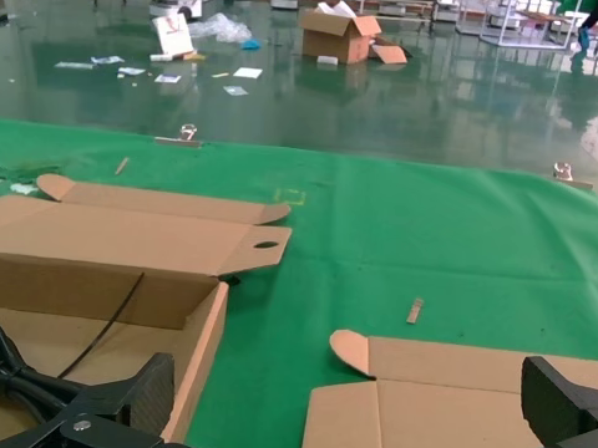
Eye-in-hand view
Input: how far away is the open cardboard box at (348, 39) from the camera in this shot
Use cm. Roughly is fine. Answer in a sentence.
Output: I'd estimate 397 cm.
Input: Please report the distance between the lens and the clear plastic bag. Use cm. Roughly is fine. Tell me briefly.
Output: 461 cm.
